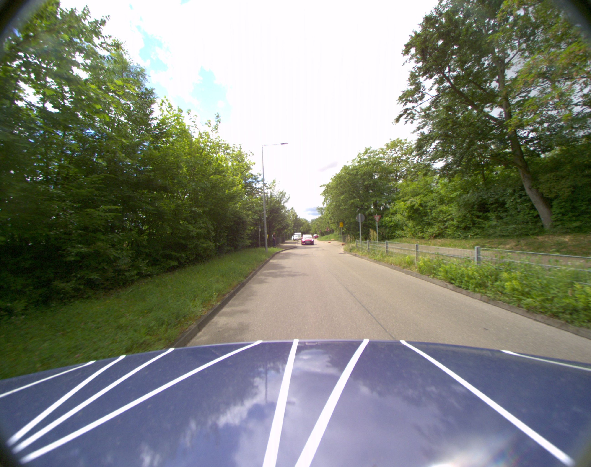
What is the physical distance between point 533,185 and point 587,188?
66.7 inches

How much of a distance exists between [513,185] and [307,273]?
43.5 feet

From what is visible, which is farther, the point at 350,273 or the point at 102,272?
the point at 350,273

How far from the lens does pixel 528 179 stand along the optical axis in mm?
10530

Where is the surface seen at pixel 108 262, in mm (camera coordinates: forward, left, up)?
(4903, 4450, -626)

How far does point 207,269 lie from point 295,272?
3576 mm

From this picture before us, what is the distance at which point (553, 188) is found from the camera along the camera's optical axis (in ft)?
31.2

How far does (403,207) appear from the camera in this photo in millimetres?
22409

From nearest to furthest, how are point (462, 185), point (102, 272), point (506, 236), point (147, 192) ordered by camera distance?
1. point (102, 272)
2. point (147, 192)
3. point (506, 236)
4. point (462, 185)

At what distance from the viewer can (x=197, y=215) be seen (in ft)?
27.4

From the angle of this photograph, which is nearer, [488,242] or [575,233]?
[575,233]

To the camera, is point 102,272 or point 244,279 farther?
point 244,279

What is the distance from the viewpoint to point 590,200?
9.00 metres

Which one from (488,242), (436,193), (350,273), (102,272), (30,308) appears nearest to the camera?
(30,308)

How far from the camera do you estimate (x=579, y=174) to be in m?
9.21

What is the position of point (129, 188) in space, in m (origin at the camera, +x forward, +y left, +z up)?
(5.86, 4.73, 1.35)

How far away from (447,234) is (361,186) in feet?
51.2

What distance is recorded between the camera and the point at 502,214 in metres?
12.6

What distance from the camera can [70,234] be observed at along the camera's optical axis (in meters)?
4.48

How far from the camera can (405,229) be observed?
869 inches

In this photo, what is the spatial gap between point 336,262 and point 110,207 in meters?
9.79

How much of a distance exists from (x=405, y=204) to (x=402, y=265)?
1389 cm

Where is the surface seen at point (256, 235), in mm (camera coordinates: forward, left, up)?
(28008, 5390, 75)
